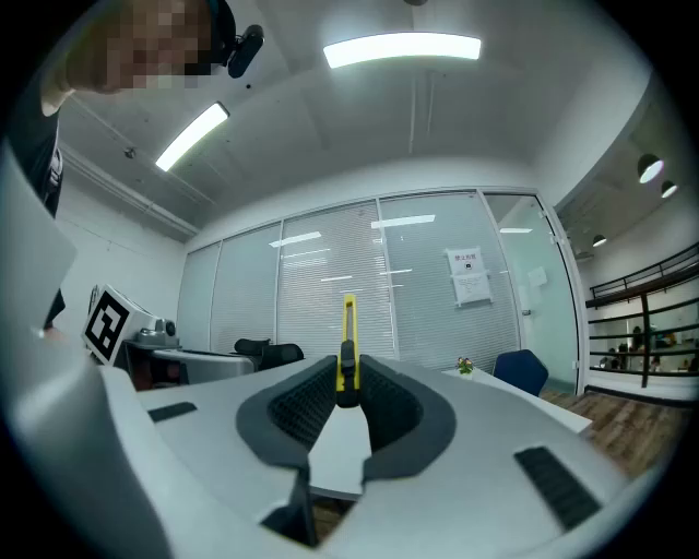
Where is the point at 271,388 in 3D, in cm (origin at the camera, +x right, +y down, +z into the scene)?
(-3.5, 4.9, 6.1)

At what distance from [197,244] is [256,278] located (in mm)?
1708

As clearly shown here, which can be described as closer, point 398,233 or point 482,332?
point 482,332

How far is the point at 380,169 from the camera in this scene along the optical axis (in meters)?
1.624

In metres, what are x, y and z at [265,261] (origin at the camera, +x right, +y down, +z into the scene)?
(-0.893, -0.172, 1.645)

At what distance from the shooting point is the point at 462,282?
1.166 metres

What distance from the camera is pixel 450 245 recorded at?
1267 millimetres

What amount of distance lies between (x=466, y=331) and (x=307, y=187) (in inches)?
85.29

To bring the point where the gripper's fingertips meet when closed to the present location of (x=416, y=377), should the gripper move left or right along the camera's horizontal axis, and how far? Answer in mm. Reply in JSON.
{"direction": "right", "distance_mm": 41}

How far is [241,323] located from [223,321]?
12.90 inches

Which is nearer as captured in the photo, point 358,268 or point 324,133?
point 358,268

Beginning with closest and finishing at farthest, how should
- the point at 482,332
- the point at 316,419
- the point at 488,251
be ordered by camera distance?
the point at 316,419 → the point at 482,332 → the point at 488,251

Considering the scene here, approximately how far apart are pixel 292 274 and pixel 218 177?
2.351 m

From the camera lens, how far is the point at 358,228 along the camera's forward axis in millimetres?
1505

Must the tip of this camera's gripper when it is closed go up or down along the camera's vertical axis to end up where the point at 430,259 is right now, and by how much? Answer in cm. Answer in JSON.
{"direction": "up", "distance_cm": 20.5}

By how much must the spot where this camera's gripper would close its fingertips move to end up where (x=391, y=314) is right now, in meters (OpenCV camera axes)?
(0.334, 0.239, 1.137)

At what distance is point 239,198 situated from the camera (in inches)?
82.39

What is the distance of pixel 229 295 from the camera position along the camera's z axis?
65.14 inches

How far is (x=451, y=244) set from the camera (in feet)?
4.157

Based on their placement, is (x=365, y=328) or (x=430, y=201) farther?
(x=430, y=201)

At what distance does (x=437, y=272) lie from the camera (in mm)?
1244

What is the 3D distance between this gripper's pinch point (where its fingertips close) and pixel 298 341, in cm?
141.3

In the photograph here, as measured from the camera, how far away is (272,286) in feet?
5.064

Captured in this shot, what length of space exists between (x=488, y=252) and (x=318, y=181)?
191.7 cm

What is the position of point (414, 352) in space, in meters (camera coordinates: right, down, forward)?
(0.492, 0.567, 1.140)

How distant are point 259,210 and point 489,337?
9.081 feet

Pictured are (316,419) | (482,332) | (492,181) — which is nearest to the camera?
(316,419)
